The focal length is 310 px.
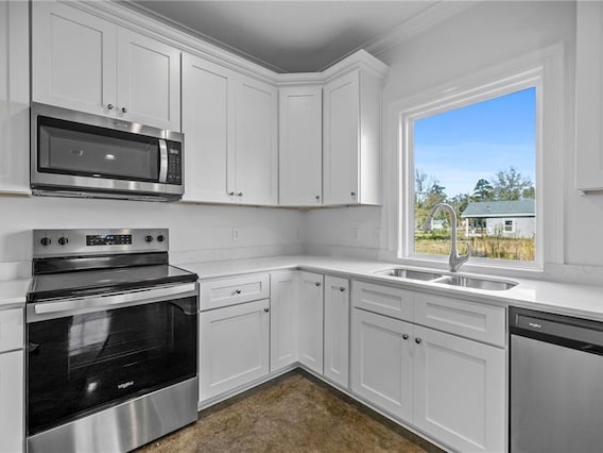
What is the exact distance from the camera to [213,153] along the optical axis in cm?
233

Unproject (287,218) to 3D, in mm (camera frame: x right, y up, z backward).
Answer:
(-152, 84, -3223)

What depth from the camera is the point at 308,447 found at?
173 cm

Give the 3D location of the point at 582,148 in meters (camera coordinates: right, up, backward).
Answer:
(1.31, 0.36, -1.45)

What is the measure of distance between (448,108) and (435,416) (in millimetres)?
2072

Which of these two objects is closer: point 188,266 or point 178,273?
point 178,273

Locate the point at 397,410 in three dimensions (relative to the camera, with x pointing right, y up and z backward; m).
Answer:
(0.57, -1.10, -1.84)

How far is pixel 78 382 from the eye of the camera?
1.48 m

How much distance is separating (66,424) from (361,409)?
5.43 ft

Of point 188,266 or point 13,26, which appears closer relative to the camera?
point 13,26

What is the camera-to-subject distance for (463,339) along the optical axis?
155cm

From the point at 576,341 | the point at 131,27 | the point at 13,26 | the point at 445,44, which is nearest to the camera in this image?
the point at 576,341

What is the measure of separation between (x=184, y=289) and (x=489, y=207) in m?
2.11

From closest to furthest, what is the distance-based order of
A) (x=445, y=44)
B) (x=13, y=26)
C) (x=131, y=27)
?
(x=13, y=26), (x=131, y=27), (x=445, y=44)

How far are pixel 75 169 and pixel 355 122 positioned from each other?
1.93m

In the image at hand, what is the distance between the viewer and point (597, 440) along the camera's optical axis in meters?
1.17

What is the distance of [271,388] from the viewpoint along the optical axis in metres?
2.31

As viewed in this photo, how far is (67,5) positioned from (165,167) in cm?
99

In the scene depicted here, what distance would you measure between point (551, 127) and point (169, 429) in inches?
111

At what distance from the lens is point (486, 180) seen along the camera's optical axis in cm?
219

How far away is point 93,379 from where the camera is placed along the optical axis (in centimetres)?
153

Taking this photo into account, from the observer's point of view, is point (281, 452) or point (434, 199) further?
point (434, 199)

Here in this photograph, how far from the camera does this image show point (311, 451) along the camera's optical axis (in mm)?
1697
